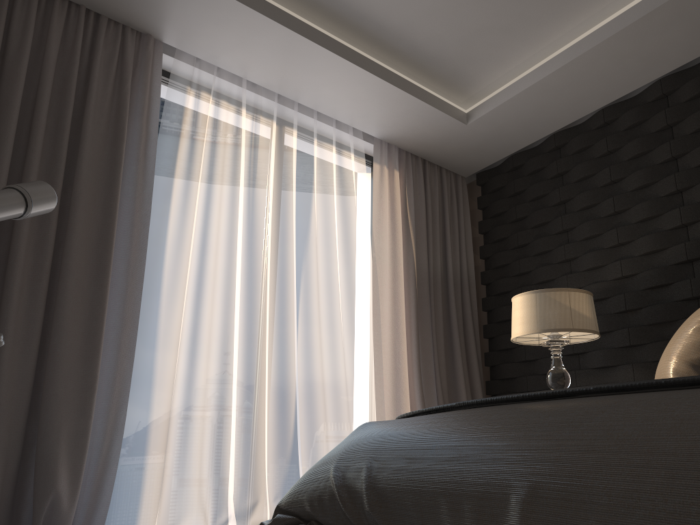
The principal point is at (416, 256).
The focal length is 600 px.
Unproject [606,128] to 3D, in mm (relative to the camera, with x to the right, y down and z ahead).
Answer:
(1199, -810, 3795)

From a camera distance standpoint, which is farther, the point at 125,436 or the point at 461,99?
the point at 461,99

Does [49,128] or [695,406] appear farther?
[49,128]

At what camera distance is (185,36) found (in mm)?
3082

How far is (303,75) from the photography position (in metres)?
3.42

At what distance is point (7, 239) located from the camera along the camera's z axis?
2.44 meters

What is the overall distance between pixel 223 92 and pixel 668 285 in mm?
2662

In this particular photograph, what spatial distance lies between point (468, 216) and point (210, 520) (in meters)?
2.79

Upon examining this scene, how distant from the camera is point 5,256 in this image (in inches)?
95.0

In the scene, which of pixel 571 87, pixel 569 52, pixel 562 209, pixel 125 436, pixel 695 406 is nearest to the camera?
pixel 695 406

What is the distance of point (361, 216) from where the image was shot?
3961mm

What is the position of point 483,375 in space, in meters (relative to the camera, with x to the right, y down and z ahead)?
(0.49, 0.87, 4.40)

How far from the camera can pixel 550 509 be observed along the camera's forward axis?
947 millimetres

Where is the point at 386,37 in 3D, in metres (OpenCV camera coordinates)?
(-0.17, -1.23, 3.40)

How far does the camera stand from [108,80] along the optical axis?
286 cm

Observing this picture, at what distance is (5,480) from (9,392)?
31cm

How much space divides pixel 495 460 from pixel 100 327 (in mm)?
2019

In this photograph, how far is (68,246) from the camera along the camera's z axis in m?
2.50

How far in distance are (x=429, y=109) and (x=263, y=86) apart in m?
1.02

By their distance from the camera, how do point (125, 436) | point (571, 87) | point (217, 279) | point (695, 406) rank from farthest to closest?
1. point (571, 87)
2. point (217, 279)
3. point (125, 436)
4. point (695, 406)

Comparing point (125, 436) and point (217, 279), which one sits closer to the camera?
point (125, 436)

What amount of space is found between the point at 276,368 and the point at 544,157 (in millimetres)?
2272

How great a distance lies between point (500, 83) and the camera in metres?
3.85
